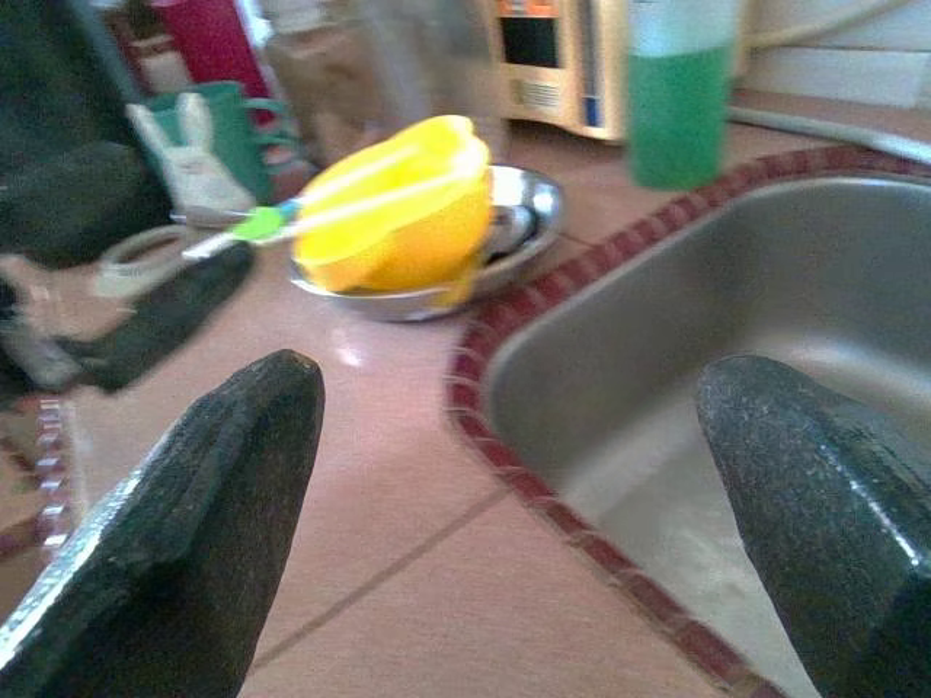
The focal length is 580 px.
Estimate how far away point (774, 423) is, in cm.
7.7
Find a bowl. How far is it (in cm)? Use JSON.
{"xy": [409, 211], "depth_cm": 29.1}
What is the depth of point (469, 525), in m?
0.203
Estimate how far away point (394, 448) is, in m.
0.239
